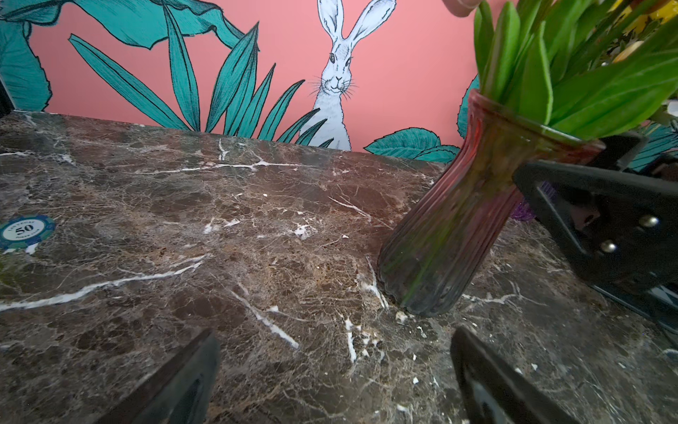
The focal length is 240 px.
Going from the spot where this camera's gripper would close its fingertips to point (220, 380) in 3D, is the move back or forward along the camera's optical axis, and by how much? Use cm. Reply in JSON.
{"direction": "forward", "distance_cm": 9.3}

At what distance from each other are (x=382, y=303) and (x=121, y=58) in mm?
525

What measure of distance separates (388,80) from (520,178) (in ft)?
1.47

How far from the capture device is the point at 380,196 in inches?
17.86

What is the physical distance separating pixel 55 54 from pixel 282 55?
1.107ft

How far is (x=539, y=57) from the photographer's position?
130 mm

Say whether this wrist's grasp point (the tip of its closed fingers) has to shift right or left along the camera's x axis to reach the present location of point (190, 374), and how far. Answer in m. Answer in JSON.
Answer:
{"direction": "left", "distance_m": 0.047}

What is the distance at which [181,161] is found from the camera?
1.214 ft

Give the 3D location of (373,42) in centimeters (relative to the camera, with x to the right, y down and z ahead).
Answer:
(8.1, -30.6, 47.7)

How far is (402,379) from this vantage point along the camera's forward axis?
0.23 m

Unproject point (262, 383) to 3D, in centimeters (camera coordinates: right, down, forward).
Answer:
(-5.8, 13.6, 19.4)

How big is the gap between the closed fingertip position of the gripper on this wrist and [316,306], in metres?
0.17

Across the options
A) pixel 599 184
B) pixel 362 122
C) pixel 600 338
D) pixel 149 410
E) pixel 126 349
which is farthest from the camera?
pixel 362 122

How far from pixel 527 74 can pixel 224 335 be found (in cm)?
28.8

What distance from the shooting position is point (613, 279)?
0.14 m

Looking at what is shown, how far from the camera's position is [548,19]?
141 mm

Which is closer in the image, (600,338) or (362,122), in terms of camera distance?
(600,338)

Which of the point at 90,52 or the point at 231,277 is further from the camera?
the point at 90,52

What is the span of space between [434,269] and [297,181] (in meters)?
0.26

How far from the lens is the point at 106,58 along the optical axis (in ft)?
1.23

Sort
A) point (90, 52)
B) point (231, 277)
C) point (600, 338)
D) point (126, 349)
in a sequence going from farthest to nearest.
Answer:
point (90, 52) → point (600, 338) → point (231, 277) → point (126, 349)

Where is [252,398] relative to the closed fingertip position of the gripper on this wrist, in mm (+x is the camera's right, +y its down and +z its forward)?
(-63, 91, 90)

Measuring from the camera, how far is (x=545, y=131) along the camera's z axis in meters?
0.15

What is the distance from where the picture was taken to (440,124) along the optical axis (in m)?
0.65

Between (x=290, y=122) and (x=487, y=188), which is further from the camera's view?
(x=290, y=122)

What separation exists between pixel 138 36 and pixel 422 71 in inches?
21.14

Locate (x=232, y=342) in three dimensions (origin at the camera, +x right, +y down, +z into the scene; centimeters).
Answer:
(-8.8, 11.3, 20.9)
